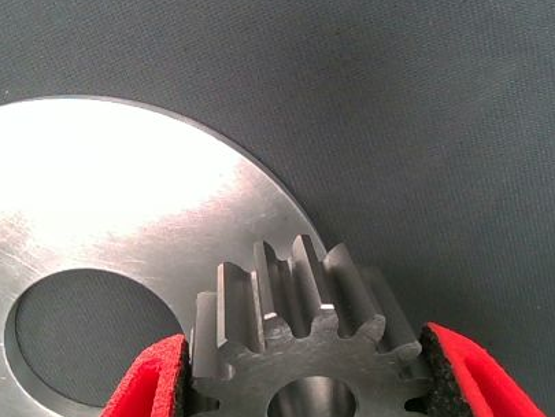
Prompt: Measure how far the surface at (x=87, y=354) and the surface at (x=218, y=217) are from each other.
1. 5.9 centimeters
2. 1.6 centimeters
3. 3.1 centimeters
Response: 1

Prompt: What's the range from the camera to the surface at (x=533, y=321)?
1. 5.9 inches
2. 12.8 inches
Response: 1

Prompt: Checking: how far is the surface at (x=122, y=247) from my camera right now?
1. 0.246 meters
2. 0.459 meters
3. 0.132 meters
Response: 3

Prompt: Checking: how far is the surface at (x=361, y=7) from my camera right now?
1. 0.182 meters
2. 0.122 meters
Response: 2

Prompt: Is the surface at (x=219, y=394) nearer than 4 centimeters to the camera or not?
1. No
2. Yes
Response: 1

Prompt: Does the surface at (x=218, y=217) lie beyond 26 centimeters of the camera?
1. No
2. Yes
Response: 1

